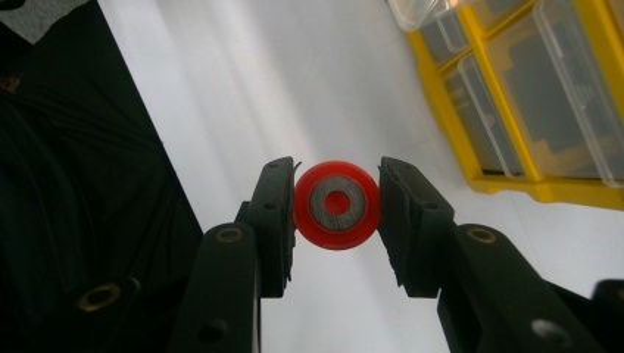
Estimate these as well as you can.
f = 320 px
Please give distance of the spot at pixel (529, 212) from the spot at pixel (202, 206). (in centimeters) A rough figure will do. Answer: 38
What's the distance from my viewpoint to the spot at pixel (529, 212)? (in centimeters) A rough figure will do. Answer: 37
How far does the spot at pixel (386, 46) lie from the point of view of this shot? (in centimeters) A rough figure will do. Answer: 36
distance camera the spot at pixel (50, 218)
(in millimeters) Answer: 376
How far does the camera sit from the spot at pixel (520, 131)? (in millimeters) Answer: 250
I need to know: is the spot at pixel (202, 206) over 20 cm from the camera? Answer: yes
